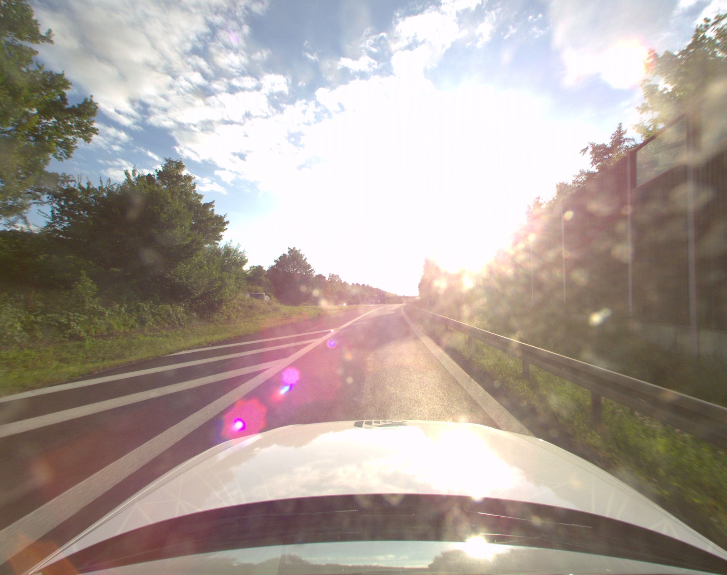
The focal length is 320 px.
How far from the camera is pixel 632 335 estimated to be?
7185 millimetres

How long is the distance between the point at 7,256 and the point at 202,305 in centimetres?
825

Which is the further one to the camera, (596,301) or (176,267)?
(176,267)

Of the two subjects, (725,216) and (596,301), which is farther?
(596,301)

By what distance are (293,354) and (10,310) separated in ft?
25.6

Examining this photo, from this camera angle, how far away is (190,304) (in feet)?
58.6

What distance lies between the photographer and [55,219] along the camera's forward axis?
12.3 meters

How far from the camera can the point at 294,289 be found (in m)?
41.2

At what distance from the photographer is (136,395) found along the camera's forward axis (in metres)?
5.24

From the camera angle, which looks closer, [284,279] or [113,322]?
[113,322]

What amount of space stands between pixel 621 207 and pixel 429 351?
6.23 metres

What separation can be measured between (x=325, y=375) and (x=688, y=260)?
728 cm

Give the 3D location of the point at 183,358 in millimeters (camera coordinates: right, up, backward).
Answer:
(-4648, -1836, -8555)

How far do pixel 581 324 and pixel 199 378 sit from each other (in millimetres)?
9762

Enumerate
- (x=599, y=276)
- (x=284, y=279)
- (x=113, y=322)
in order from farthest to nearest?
(x=284, y=279) → (x=113, y=322) → (x=599, y=276)

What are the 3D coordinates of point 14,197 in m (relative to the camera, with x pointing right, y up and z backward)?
(-9.84, 2.50, -9.65)

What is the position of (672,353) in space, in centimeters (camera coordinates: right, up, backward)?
(583, -123, -584)

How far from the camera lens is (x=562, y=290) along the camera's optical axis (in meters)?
11.9

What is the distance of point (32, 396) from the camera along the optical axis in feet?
17.4

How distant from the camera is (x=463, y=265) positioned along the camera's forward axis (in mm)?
60081

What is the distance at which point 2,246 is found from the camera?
11362 mm

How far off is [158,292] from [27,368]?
350 inches

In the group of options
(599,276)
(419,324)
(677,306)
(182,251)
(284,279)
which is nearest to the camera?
(677,306)
